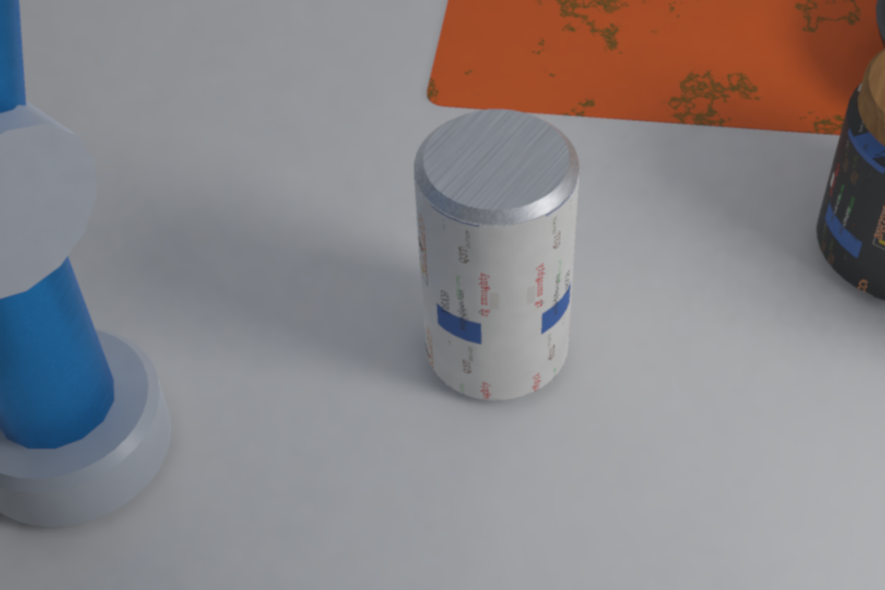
(1) Report the depth value at point (418, 98). (Unit: cm) Tell me briefly.
Solution: About 72.9 cm from the camera.
(2) Report the depth value at the can at (496, 251). (Unit: cm) Tell me briefly.
Solution: About 51.2 cm from the camera.
(3) Report the depth value at point (85, 430). (Unit: cm) Tell me briefly.
Solution: About 54.2 cm from the camera.
(4) Report the depth value at point (26, 42). (Unit: cm) Tell me briefly.
Solution: About 77.3 cm from the camera.
